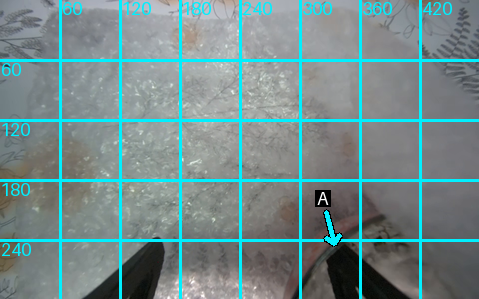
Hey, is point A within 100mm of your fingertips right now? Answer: Yes
